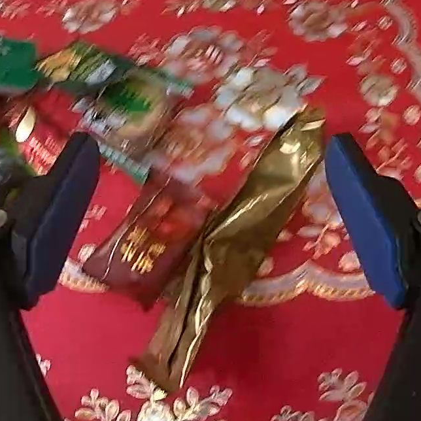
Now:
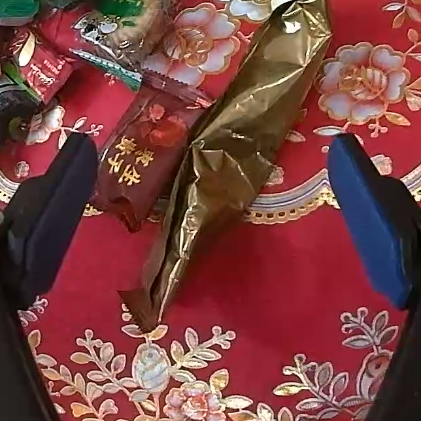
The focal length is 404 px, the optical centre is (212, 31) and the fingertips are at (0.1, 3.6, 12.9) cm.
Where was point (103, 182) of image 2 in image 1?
[116, 266]
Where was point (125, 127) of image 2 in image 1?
[136, 218]
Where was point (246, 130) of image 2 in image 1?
[249, 232]
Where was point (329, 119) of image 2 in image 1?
[310, 222]
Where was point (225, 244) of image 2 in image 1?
[223, 322]
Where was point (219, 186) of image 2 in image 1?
[224, 276]
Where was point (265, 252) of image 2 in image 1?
[257, 327]
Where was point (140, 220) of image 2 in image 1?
[152, 301]
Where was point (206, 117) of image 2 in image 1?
[215, 219]
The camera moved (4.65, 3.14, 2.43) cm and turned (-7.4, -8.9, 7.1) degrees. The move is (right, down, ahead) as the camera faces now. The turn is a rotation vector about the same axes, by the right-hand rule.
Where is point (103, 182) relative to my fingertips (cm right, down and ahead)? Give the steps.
In image 1: (116, 266)
Lens distortion: large, but it has little effect on this depth
With the camera's turn undone = (116, 266) rotated by (7.4, 8.9, -7.1) degrees = (208, 203)
Shift in x = 208 - 103 = 105 px
Pixels from centre = 208 - 212 = -4 px
Depth = (focal length · move right - pixels from centre · move ahead) / shift = (404 · 4.65 - (-4) · 2.43) / 105 = (1878.6 - (-9.72)) / 105 = 1888.32 / 105 = 18.0 cm
Right of the camera ≈ -5.2 cm
Down from the camera ≈ 7.3 cm
Offset = (right, down, depth) - fingertips = (-5.2, 7.3, 18.0) - (0.1, 3.6, 12.9) = (-5.3, 3.7, 5.1) cm
Between the fingers? no
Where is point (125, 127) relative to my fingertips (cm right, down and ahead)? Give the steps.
In image 1: (136, 218)
Lens distortion: large, but it has little effect on this depth
With the camera's turn undone = (136, 218) rotated by (7.4, 8.9, -7.1) degrees = (221, 160)
Shift in x = 221 - 125 = 96 px
Pixels from centre = 221 - 212 = 9 px
Depth = (focal length · move right - pixels from centre · move ahead) / shift = (404 · 4.65 - 9 · 2.43) / 96 = (1878.6 - 21.87) / 96 = 1856.73 / 96 = 19.3 cm
Right of the camera ≈ -4.3 cm
Down from the camera ≈ 4.8 cm
Offset = (right, down, depth) - fingertips = (-4.3, 4.8, 19.3) - (0.1, 3.6, 12.9) = (-4.4, 1.2, 6.4) cm
Between the fingers? no
